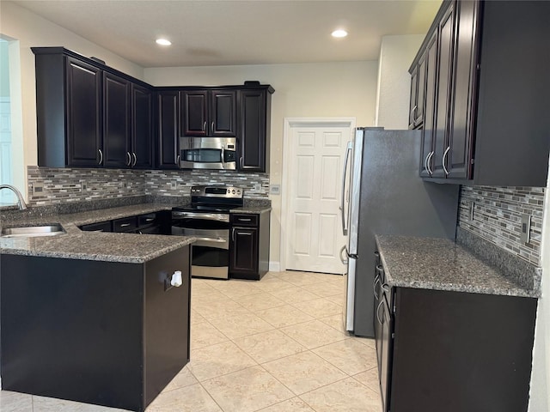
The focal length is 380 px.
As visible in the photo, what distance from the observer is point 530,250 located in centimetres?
176

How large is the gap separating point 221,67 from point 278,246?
8.30 ft

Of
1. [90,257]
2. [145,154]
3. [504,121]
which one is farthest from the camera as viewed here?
[145,154]

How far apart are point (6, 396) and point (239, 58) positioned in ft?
13.2

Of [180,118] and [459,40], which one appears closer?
[459,40]

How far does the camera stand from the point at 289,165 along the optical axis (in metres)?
5.08

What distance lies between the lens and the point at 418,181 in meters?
2.91

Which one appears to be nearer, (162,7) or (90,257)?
(90,257)

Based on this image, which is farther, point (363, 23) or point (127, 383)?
point (363, 23)

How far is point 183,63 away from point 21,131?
2313 mm

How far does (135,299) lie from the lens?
2.02 m

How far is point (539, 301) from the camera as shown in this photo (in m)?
1.64

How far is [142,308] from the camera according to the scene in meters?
2.02

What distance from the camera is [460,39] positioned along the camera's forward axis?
1.93 metres

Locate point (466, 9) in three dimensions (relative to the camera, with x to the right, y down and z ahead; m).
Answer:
(0.92, -0.95, 1.83)

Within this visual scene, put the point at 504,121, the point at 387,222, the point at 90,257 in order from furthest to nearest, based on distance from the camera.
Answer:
the point at 387,222 > the point at 90,257 > the point at 504,121

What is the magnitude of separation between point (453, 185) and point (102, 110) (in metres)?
3.36

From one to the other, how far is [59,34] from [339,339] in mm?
3867

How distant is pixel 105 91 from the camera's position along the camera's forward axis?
12.8ft

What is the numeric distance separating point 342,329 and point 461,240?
1238mm

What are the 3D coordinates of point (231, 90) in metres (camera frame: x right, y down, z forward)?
(-0.54, -1.43, 4.73)

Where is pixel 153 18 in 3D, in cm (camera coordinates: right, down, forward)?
(-111, -171, 347)

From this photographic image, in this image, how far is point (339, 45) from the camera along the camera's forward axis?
4098mm
